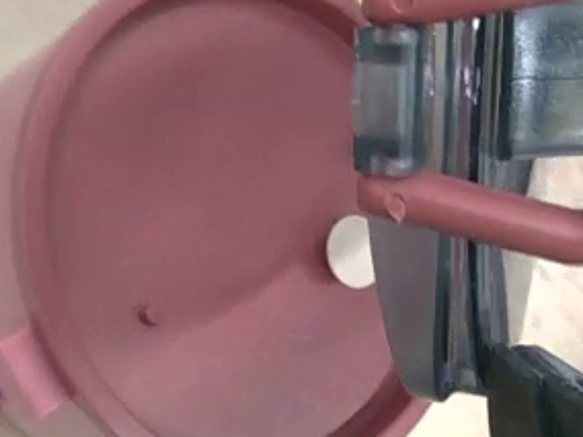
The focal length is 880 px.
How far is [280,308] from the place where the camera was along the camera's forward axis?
24.4 centimetres

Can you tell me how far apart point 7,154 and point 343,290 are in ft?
0.340

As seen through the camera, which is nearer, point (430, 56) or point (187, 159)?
point (430, 56)

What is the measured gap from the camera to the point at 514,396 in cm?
13.1

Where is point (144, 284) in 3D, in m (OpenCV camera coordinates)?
(-0.037, 0.016, 0.221)

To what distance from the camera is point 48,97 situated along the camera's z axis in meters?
0.202

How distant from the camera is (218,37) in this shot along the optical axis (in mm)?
242

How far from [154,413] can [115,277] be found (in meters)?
0.035

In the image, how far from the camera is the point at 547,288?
0.571 m

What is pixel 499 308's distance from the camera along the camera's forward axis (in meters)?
0.137

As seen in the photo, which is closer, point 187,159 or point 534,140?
point 534,140

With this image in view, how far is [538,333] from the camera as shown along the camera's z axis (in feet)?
1.838

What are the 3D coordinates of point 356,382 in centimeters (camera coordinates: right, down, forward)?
(1.9, 4.8, 25.6)

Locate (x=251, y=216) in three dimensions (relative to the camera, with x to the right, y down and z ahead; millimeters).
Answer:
(-11, -1, 243)

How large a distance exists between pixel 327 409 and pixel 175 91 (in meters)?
0.097

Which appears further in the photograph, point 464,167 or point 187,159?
point 187,159

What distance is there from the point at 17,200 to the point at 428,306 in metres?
0.105

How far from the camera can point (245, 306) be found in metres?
0.238

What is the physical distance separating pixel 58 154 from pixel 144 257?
0.033 m

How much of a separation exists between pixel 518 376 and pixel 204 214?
0.122 metres

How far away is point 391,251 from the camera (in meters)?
0.136
